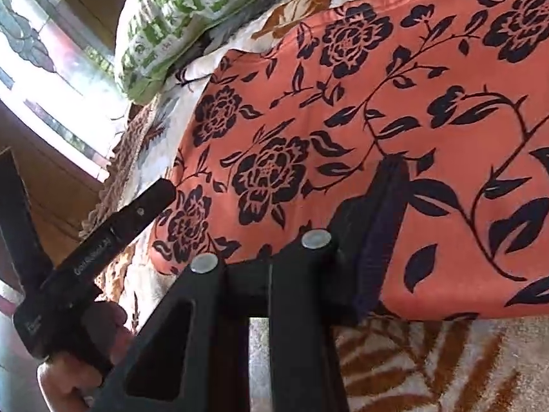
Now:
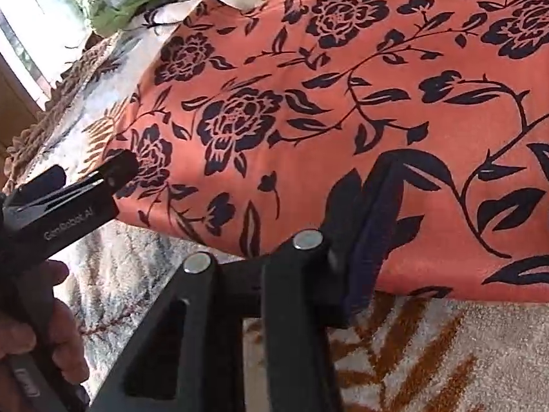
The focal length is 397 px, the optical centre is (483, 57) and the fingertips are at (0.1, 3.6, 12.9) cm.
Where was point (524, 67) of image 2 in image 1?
[523, 70]
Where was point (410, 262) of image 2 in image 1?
[435, 293]
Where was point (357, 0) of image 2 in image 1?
[363, 21]
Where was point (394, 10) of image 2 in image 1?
[398, 25]
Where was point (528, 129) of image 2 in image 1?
[529, 136]
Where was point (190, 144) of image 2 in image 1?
[226, 195]
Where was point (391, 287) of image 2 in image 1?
[426, 317]
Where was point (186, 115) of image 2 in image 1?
[224, 171]
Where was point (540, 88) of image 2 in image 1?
[539, 90]
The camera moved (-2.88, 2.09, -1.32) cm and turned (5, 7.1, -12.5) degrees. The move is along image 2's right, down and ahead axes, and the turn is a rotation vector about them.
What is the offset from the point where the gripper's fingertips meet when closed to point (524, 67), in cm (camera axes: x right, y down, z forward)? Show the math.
Same point in image 1: (523, 70)
Lens distortion: small
Without the rotation = (523, 70) rotated by (-5, -7.1, 12.5) degrees = (467, 108)
Shift in x = 467 − 524 = -57 px
Pixels from centre = 467 − 483 = -16 px
Depth = (focal length × move right − pixels from centre × move ahead) ÷ shift = (397 × (-2.88) − (-16) × (-1.32)) ÷ (-57) = (-1143.36 − 21.12) ÷ (-57) = -1164.48 ÷ (-57) = 20.4 cm
Right of the camera = (x − centre x) × depth ÷ focal length = (524 − 483) × 20.4 ÷ 397 = 2.1 cm
Down from the camera = (y − centre y) × depth ÷ focal length = (67 − 57) × 20.4 ÷ 397 = 0.5 cm
From the fingertips = (right, down, depth) − fingertips = (2.1, 0.5, 20.4) − (0.1, 3.6, 12.9) = (2.0, -3.1, 7.5) cm
Is that point where the fingertips would close? no
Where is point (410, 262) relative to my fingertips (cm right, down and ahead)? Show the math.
Same point in image 1: (435, 293)
Lens distortion: too large to triangulate
Depth ≈ 14.6 cm
Right of the camera ≈ -3.0 cm
Down from the camera ≈ 8.4 cm
From the fingertips = (right, down, depth) − fingertips = (-3.0, 8.4, 14.6) − (0.1, 3.6, 12.9) = (-3.1, 4.8, 1.7) cm
Is that point where the fingertips would close? no
